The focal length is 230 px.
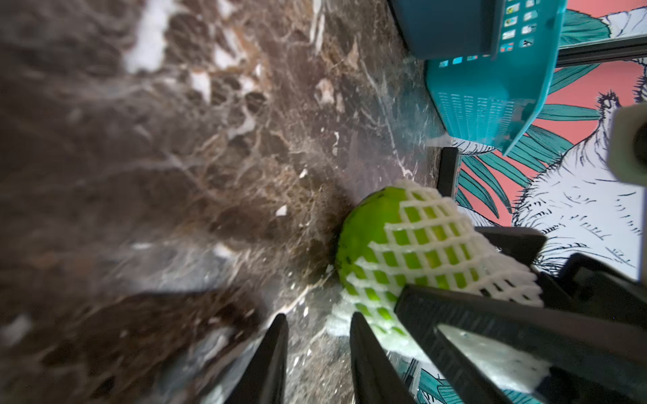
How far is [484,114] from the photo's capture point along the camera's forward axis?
11.45 inches

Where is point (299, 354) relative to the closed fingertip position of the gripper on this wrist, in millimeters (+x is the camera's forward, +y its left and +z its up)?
(28, 10, -30)

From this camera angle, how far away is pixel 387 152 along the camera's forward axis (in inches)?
7.82

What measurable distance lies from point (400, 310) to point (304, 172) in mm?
72

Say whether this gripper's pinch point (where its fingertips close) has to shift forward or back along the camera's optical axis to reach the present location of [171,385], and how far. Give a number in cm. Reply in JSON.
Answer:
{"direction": "back", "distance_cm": 2.8}

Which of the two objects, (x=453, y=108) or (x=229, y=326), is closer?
(x=229, y=326)

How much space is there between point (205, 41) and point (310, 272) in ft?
0.335

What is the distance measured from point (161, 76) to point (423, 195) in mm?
119

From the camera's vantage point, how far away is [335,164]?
0.423ft

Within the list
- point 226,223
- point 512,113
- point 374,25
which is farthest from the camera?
point 512,113

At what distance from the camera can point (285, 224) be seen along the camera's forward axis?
0.329 feet

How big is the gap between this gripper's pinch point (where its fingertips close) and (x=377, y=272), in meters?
0.037

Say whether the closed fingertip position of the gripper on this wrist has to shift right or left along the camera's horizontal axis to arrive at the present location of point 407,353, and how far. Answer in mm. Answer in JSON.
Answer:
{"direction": "right", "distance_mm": 46}

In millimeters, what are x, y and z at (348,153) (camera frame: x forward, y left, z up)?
(139, -19, 24)

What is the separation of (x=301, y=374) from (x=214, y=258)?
0.096 m

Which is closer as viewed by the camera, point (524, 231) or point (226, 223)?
point (226, 223)

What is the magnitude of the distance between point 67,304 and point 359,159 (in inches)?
5.55

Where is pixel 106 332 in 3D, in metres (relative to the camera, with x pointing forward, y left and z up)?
(0.053, 0.050, -0.030)

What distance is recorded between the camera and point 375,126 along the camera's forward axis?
0.552 feet

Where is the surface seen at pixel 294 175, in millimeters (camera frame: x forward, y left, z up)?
(101, 10, 9)

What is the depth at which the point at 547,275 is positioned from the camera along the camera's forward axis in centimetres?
14.1

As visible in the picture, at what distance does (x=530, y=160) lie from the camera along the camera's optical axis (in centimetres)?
58.2

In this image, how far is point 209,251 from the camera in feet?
0.236

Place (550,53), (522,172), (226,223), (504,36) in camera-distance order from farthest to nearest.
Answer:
(522,172), (504,36), (550,53), (226,223)

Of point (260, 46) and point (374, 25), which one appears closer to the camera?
point (260, 46)

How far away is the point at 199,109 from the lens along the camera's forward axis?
0.064m
